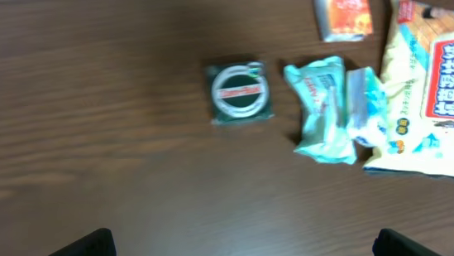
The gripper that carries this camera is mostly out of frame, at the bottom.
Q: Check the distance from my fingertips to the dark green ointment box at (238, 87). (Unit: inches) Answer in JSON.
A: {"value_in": 8.5}
